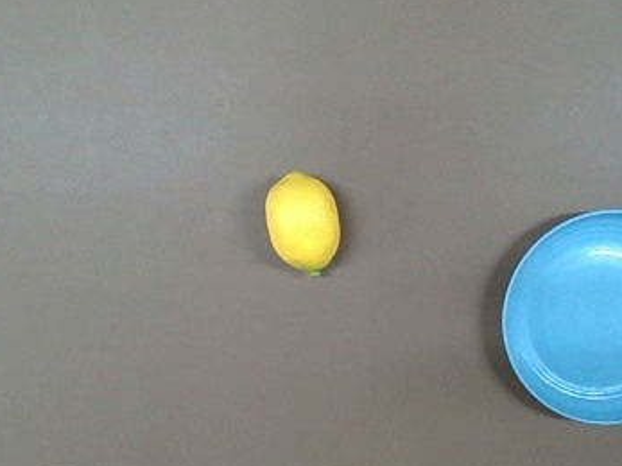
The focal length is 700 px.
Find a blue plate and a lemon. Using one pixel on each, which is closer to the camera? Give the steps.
Blue plate: pixel (610, 316), depth ≈ 64.8 cm
Lemon: pixel (303, 221), depth ≈ 58.5 cm
Depths: 58.5 < 64.8
Closer: lemon
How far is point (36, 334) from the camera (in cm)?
65.3
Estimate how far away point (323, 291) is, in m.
0.65
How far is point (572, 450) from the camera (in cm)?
66.6
